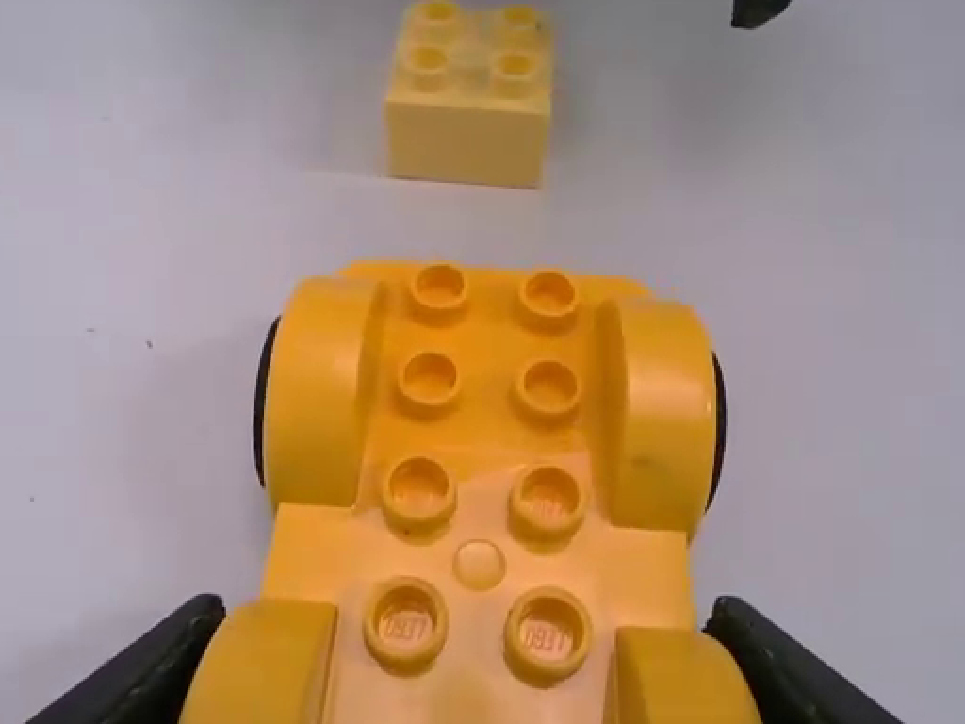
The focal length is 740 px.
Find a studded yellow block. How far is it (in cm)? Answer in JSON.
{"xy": [468, 97], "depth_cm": 14.0}
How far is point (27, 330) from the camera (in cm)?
13.1
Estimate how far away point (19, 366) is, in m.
0.127
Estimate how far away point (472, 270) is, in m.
0.114
